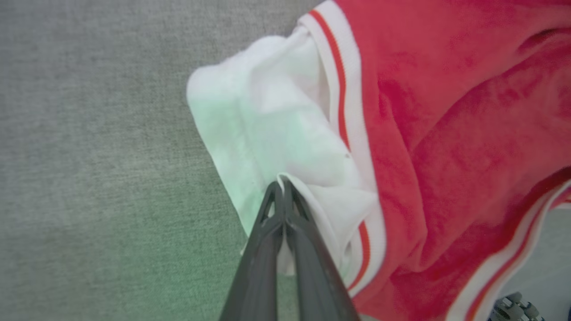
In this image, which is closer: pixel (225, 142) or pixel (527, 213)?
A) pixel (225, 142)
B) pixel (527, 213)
A
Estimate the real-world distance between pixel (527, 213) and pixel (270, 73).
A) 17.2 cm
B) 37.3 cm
A
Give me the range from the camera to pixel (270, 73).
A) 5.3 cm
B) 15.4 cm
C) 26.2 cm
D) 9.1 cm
D
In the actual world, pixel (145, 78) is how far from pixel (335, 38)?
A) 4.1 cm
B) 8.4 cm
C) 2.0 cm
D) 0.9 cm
B
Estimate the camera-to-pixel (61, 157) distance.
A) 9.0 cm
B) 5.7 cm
A
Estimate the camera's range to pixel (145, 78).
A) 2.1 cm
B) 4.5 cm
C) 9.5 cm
C
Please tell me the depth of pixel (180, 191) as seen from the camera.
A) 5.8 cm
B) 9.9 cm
B
